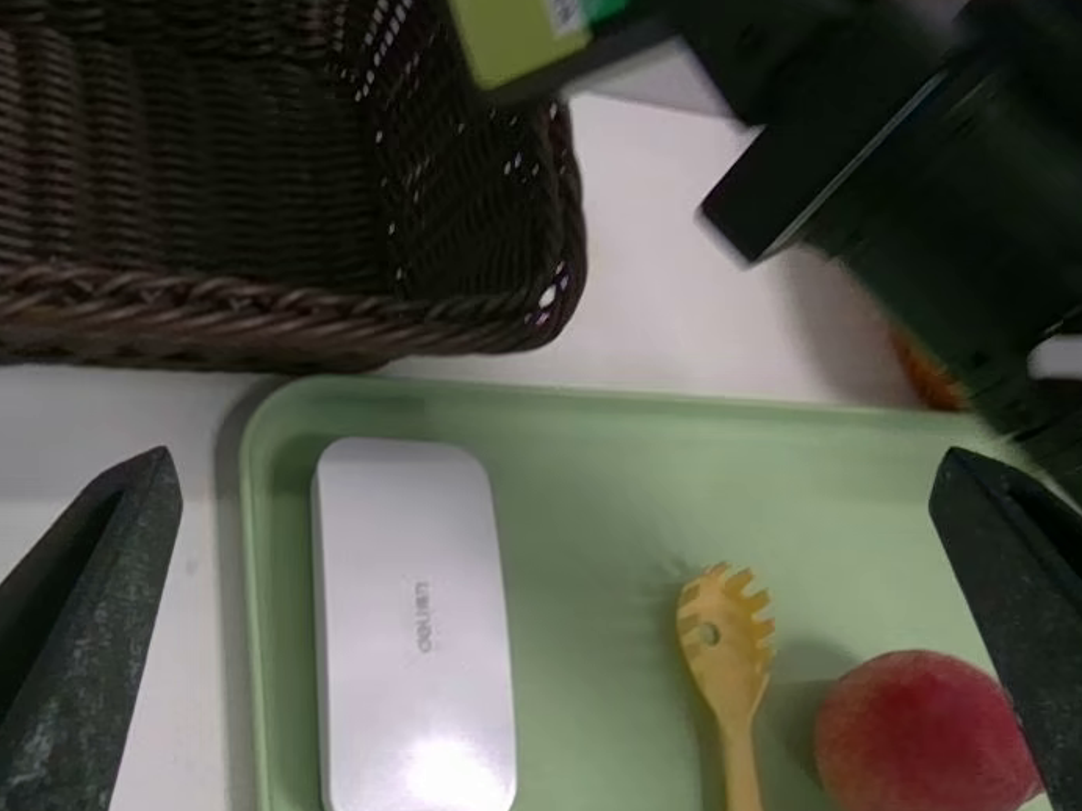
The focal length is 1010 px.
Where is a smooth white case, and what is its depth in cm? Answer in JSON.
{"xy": [407, 553], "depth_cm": 33.0}
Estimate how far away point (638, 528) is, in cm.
40.5
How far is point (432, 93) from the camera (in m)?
0.38
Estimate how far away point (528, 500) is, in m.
0.39
